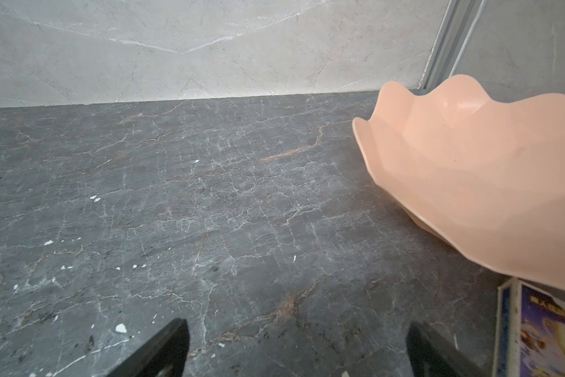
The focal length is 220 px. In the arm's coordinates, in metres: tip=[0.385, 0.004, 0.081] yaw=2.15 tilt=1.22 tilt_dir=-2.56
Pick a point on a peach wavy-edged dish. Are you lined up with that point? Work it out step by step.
Peach wavy-edged dish: at (478, 174)
Spot straight below the gripper: (296, 364)
Gap right in the image ≈ 0.208 m
Gap up in the image ≈ 0.164 m
Image right, in the arm's axes = (cos(yaw), sin(yaw)) = (cos(2.15), sin(2.15)) = (-0.547, 0.837)
Image up, in the arm's axes = (-sin(yaw), cos(yaw)) = (-0.837, -0.547)
Move = gap right · image right + gap up · image up = 0.208 · (-0.547, 0.837) + 0.164 · (-0.837, -0.547) = (-0.251, 0.084) m
New position = tip + move = (0.385, 0.004) + (-0.251, 0.084) = (0.134, 0.088) m
Distance to move = √((-0.251)² + 0.084²) = 0.265 m
Lined up (within 0.02 m)? 0.265 ≥ 0.02, so no
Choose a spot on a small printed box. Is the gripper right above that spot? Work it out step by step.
Small printed box: at (561, 347)
Spot straight below the gripper: (296, 364)
Gap right in the image ≈ 0.163 m
Gap up in the image ≈ 0.004 m
Image right, in the arm's axes = (cos(yaw), sin(yaw)) = (cos(2.15), sin(2.15)) = (-0.547, 0.837)
Image up, in the arm's axes = (-sin(yaw), cos(yaw)) = (-0.837, -0.547)
Move = gap right · image right + gap up · image up = 0.163 · (-0.547, 0.837) + 0.004 · (-0.837, -0.547) = (-0.093, 0.134) m
New position = tip + move = (0.385, 0.004) + (-0.093, 0.134) = (0.292, 0.138) m
Distance to move = √((-0.093)² + 0.134²) = 0.163 m
Lined up (within 0.02 m)? 0.163 ≥ 0.02, so no
